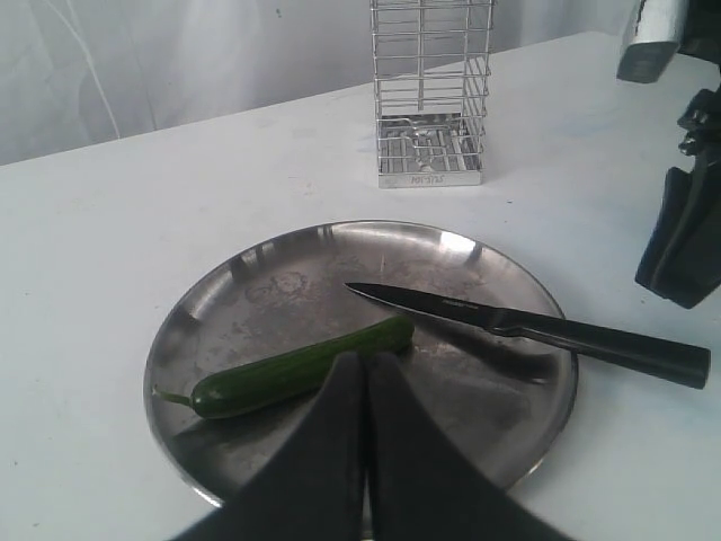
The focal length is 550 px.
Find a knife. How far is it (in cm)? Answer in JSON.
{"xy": [674, 361], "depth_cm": 27.0}
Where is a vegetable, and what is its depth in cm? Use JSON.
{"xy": [233, 391], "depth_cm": 29.8}
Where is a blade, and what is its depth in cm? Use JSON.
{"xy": [466, 312], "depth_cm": 34.4}
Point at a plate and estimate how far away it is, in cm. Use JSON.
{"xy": [499, 395], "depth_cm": 31.0}
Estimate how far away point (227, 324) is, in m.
0.371
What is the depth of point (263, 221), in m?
0.488
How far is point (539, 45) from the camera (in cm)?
90.8
